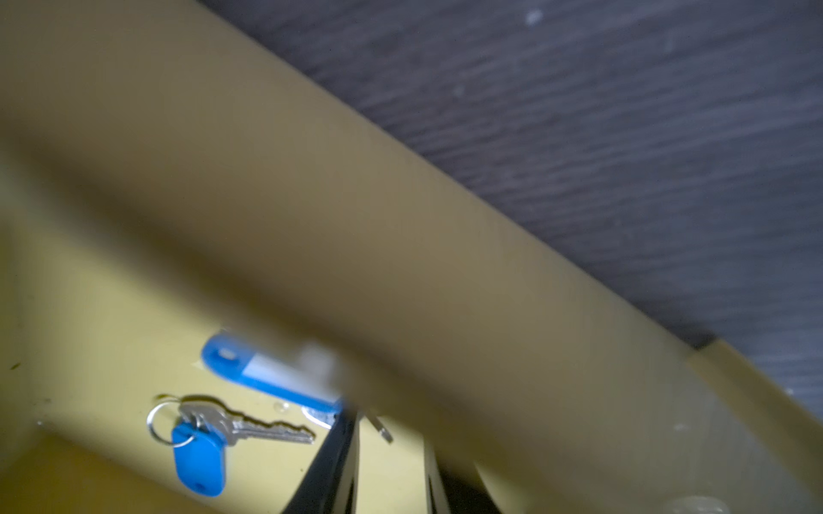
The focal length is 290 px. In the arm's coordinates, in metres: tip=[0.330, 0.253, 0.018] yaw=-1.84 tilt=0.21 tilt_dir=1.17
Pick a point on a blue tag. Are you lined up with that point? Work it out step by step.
Blue tag: at (198, 457)
Going straight down, the gripper lands at: (400, 419)
Offset right in the picture ~ -0.085 m
Offset up in the picture ~ -0.037 m
Picture right, in the arm's axes = (cos(yaw), sin(yaw)) = (cos(-1.84), sin(-1.84)) = (-0.266, -0.964)
Picture up, in the arm's axes = (-sin(yaw), cos(yaw)) = (0.964, -0.266)
Move = offset right * picture right + offset up * picture up = -0.085 * (-0.266, -0.964) + (-0.037) * (0.964, -0.266) = (-0.013, 0.092) m
New position = tip + move = (0.330, 0.253) + (-0.013, 0.092) = (0.317, 0.345) m
Distance to move = sqrt((-0.013)**2 + 0.092**2) = 0.093 m
Lined up (within 0.02 m)? 0.093 >= 0.02, so no
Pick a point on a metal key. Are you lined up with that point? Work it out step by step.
Metal key: at (204, 413)
Going straight down, the gripper lands at: (400, 419)
Offset right in the picture ~ -0.077 m
Offset up in the picture ~ -0.012 m (measured in the arm's xy plane; from this camera angle, the point appears above the landing spot)
Picture right, in the arm's axes = (cos(yaw), sin(yaw)) = (cos(-1.84), sin(-1.84)) = (-0.266, -0.964)
Picture up, in the arm's axes = (-sin(yaw), cos(yaw)) = (0.964, -0.266)
Move = offset right * picture right + offset up * picture up = -0.077 * (-0.266, -0.964) + (-0.012) * (0.964, -0.266) = (0.009, 0.077) m
New position = tip + move = (0.330, 0.253) + (0.009, 0.077) = (0.339, 0.330) m
Distance to move = sqrt(0.009**2 + 0.077**2) = 0.078 m
Lined up (within 0.02 m)? 0.078 >= 0.02, so no
